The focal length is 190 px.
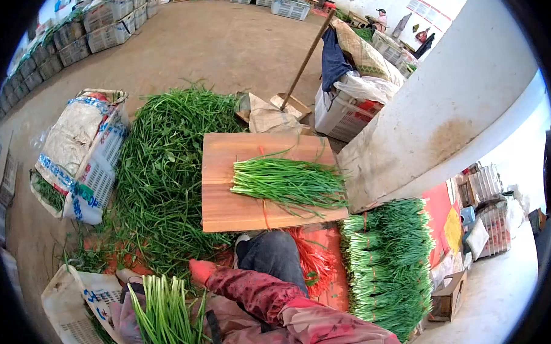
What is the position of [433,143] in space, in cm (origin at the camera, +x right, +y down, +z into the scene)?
(60.6, -11.1, 51.4)

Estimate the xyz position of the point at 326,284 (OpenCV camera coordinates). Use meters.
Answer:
(0.256, 0.564, 0.785)

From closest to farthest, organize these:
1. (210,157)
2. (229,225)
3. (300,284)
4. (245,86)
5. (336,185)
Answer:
(300,284) → (229,225) → (210,157) → (336,185) → (245,86)

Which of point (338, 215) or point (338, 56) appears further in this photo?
point (338, 56)

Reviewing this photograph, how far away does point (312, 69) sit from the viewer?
1796mm

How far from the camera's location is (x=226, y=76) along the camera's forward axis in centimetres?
132.8

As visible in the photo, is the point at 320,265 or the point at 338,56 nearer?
the point at 320,265

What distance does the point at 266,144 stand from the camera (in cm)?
74.0

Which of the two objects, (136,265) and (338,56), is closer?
(136,265)

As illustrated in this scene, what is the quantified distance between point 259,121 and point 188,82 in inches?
26.81

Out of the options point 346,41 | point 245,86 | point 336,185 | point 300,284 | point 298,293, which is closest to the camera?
point 298,293

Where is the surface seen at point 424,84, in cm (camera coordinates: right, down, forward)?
(61.1, -35.8, 51.6)

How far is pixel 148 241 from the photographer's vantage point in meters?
0.685

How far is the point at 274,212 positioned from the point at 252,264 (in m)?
0.205

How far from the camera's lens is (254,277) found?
41.0 cm

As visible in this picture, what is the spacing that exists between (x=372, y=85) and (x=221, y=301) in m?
1.242

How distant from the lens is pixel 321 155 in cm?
79.7

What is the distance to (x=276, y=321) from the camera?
0.304 m

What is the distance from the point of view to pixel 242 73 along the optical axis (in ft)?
4.529

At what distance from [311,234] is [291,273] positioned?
541 millimetres

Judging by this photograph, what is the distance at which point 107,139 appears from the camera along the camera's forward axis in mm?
599

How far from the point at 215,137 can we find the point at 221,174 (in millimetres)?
171

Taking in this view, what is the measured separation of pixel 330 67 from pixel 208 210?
978 mm
